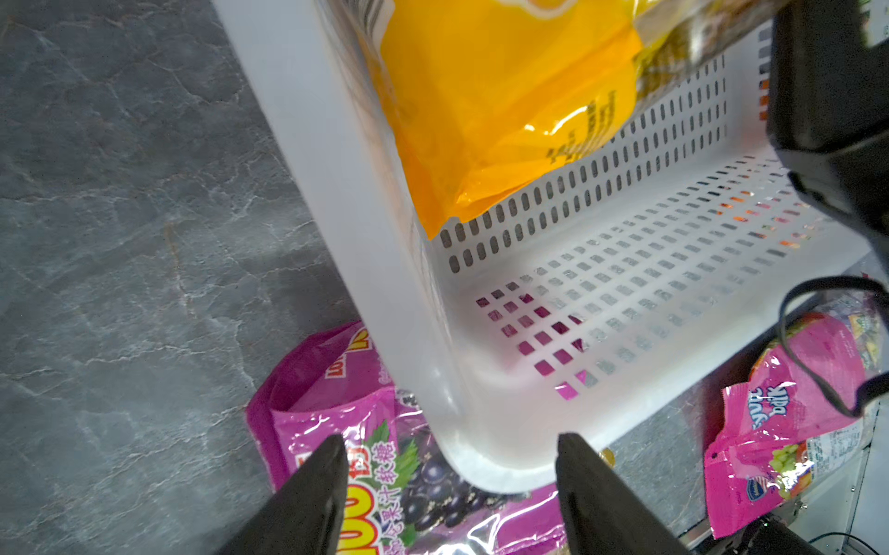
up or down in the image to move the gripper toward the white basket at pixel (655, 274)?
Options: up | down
up

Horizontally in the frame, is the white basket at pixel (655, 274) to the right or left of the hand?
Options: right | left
right

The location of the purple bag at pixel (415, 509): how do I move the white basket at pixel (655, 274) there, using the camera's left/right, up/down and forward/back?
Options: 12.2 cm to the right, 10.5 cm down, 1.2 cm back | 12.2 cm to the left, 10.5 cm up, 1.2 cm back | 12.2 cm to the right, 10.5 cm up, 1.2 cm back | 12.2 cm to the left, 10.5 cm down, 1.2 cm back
12.2 cm to the left, 10.5 cm down, 1.2 cm back

